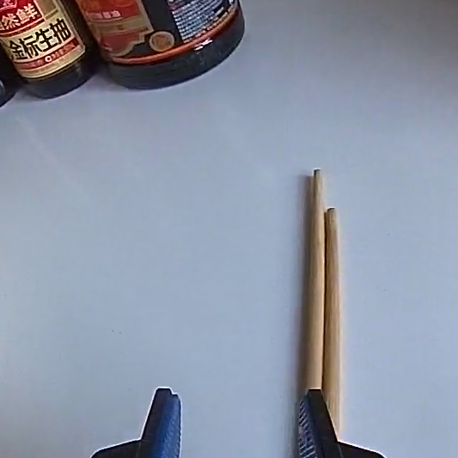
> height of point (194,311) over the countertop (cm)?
0.0 cm
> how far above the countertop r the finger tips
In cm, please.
7.5 cm
